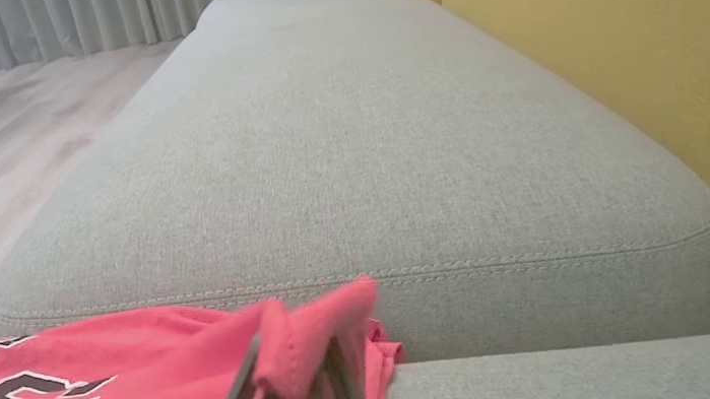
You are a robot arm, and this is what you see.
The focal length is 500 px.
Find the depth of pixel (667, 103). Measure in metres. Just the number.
0.476
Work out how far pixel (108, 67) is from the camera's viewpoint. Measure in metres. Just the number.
2.799
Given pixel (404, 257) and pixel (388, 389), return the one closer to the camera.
pixel (388, 389)
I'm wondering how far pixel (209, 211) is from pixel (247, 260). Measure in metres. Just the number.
0.059
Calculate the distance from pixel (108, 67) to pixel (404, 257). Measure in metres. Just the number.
2.950
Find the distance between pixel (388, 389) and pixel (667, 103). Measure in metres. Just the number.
0.403
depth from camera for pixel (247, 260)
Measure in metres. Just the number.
0.319
